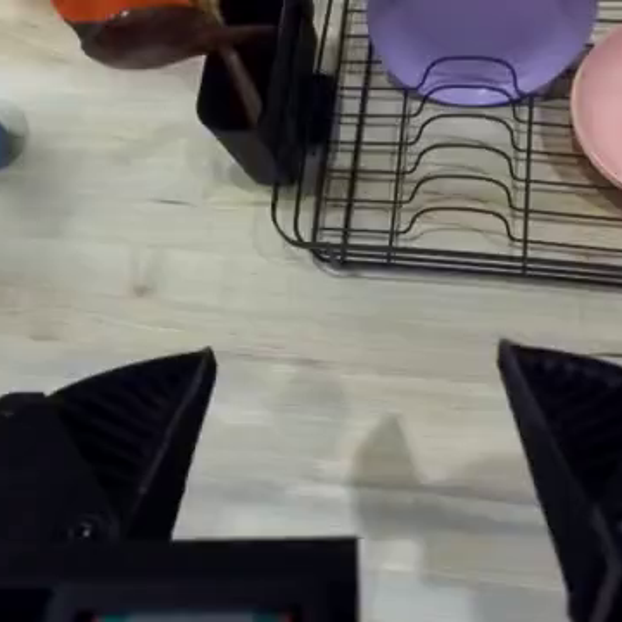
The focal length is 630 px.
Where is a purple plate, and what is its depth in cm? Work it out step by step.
Location: (456, 45)
Opposite edges: (377, 52), (581, 52)
Apparent span = 581 − 377 = 204 px
True span ≈ 16.4 cm
Depth = focal length × true span / apparent span = 630 × 16.4 / 204 = 50.6 cm
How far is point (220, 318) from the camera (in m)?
0.54
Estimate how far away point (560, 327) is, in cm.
51.2
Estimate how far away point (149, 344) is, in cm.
53.7
